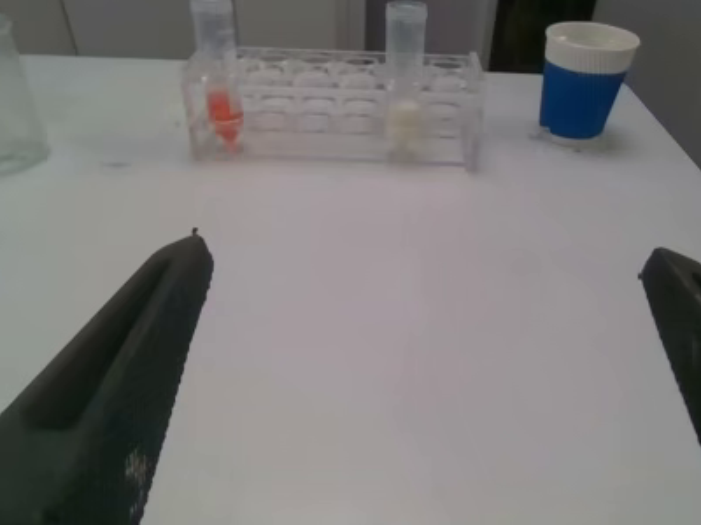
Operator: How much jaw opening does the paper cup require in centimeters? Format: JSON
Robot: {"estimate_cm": 6.4}
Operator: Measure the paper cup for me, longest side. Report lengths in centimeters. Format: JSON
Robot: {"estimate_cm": 10.1}
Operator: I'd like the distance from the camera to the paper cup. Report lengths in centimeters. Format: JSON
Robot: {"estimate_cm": 45.5}
